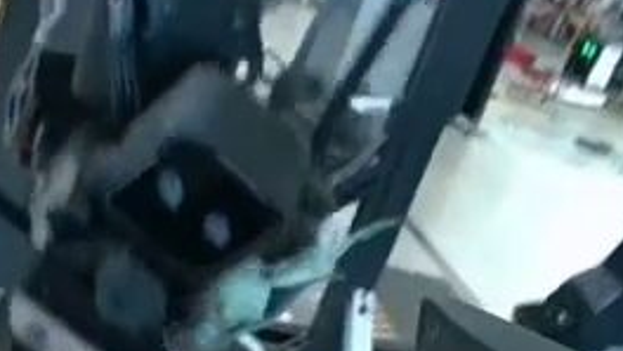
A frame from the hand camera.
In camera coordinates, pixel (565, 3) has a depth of 530.6 cm.
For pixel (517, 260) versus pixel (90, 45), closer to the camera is pixel (90, 45).
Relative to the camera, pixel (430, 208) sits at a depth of 406.0 cm.
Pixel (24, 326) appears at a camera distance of 20.9 cm.
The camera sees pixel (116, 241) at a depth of 22.4 cm.
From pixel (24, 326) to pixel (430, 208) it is 390.9 cm.
